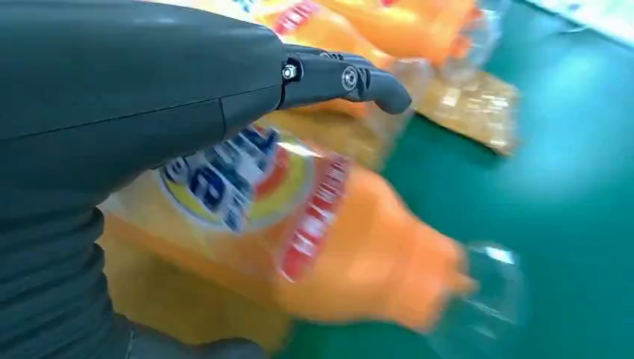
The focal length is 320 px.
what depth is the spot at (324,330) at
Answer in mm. 184 millimeters
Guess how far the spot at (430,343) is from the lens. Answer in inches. 7.4 inches
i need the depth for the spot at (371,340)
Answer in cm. 18.5 centimeters
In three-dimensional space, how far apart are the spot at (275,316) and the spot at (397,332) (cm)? 7.2 centimeters
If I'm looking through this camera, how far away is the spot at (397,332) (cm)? 18.9 centimeters
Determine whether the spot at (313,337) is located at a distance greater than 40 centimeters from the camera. no
